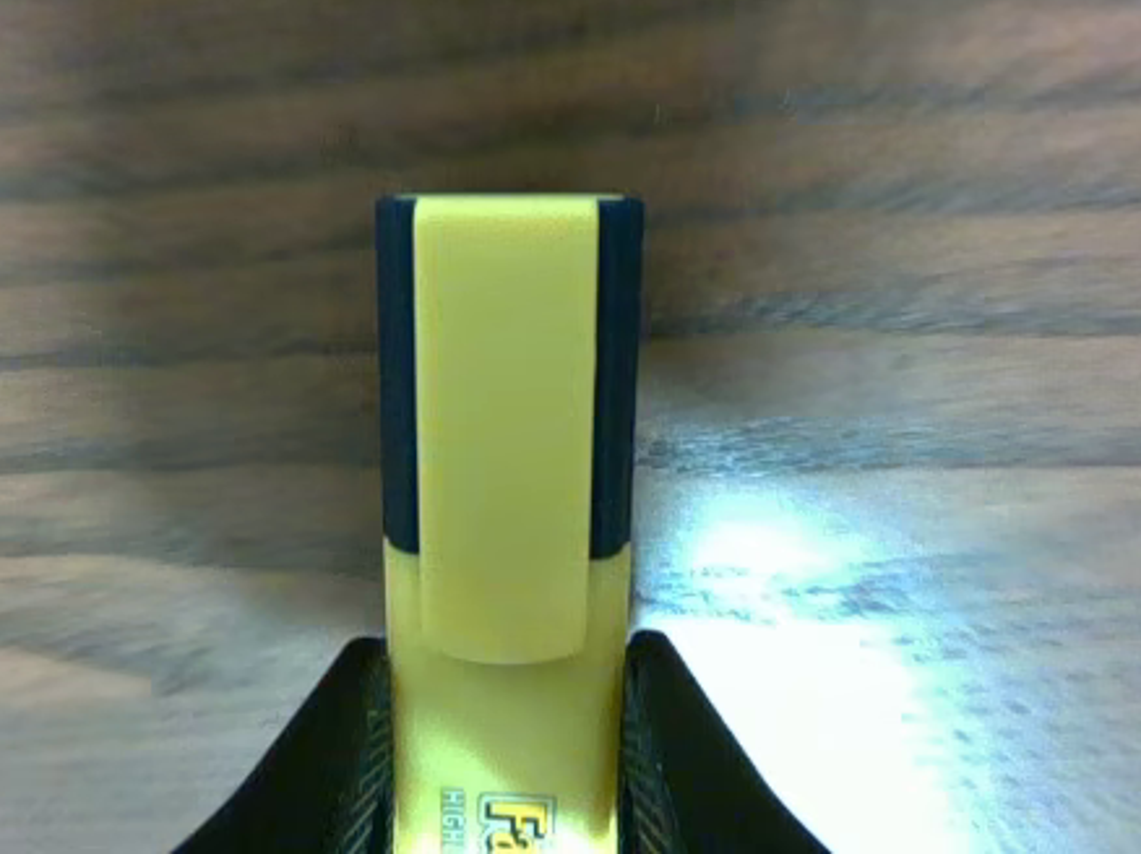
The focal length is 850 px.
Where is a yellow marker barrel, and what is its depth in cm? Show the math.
Position in the image: (511, 269)
Edges: (386, 524), (629, 524)
Size in the image = 629 − 386 = 243 px
Real size ≈ 2.2 cm
Depth = focal length × real size ÷ size in the image = 850 × 2.2 ÷ 243 = 7.7 cm
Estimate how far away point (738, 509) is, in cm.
9.8
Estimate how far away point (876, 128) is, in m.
0.085
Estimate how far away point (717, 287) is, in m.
0.091
